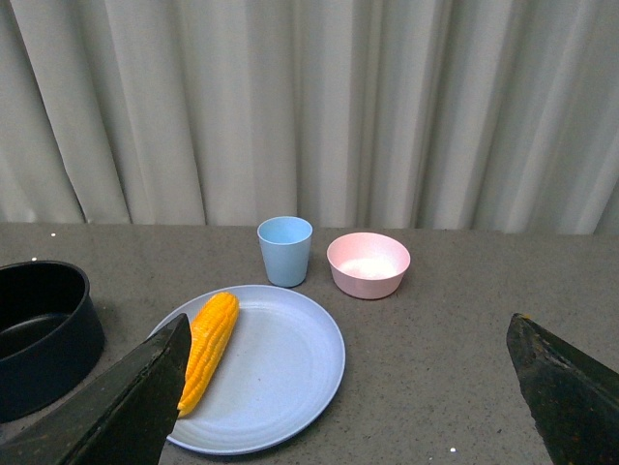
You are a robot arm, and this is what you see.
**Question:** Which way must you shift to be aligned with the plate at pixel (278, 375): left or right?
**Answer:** left

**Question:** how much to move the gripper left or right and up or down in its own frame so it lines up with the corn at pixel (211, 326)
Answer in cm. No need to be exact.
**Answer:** left 12 centimetres, down 23 centimetres

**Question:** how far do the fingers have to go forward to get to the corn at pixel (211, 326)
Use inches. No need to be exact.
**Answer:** approx. 10 inches

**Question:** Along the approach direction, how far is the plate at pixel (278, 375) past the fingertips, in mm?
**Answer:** approx. 213 millimetres

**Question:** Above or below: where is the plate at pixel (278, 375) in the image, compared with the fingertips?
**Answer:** below

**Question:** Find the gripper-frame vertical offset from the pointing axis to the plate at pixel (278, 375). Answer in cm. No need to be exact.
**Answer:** down 27 centimetres

